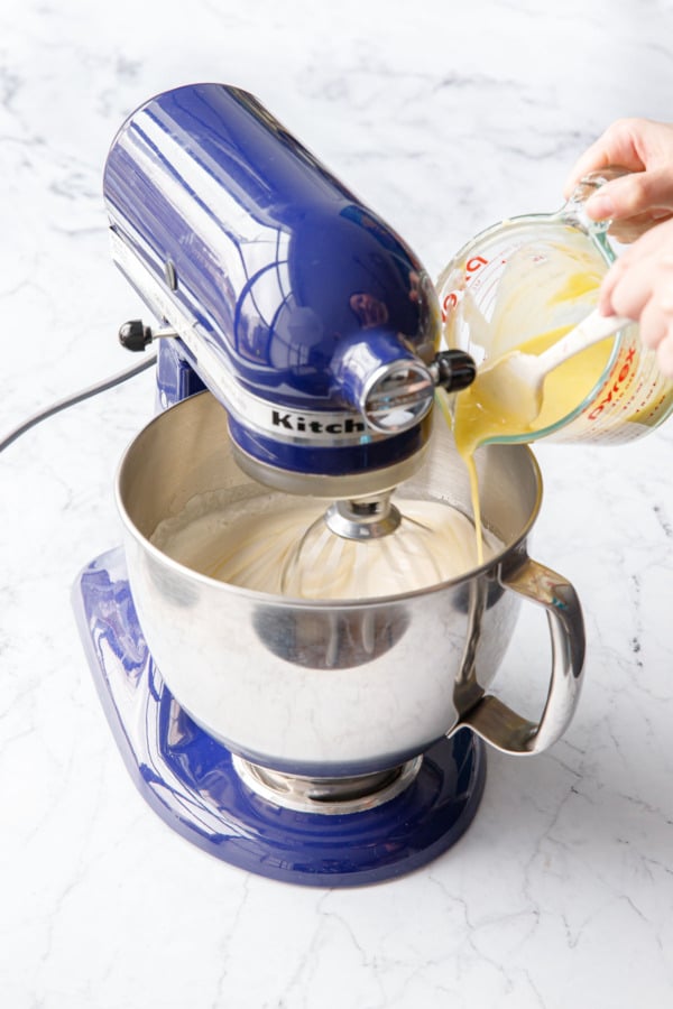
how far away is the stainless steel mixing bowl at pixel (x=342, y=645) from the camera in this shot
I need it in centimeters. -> roughly 110.9 centimeters
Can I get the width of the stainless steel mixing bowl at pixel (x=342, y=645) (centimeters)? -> roughly 23.5 centimeters
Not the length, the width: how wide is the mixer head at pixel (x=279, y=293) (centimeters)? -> roughly 12.5 centimeters
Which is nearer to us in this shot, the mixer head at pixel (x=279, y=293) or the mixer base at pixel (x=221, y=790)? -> the mixer head
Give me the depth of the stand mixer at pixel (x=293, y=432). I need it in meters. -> roughly 1.078 meters
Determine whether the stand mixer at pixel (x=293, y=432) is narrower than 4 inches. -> no
